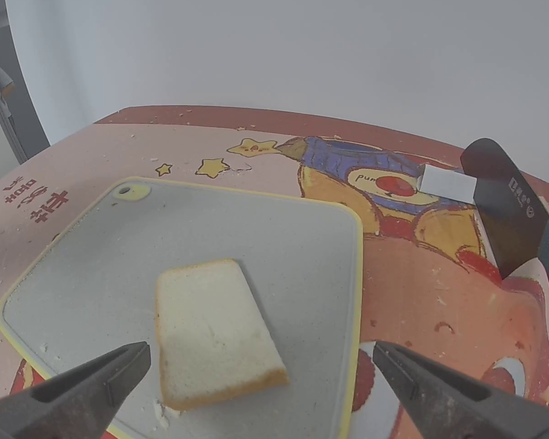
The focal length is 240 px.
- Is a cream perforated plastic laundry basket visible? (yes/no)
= No.
